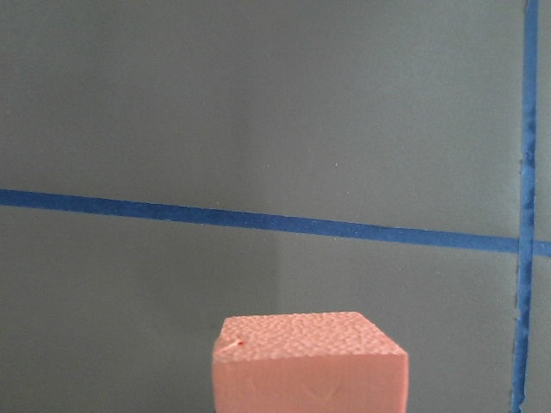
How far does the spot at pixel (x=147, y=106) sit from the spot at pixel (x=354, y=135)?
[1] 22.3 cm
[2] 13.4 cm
2
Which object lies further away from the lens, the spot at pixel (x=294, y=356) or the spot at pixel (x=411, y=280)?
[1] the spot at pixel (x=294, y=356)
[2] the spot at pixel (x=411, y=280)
2
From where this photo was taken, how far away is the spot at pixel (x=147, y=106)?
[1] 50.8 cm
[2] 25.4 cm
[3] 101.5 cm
2
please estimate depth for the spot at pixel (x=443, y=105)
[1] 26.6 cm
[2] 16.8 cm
1
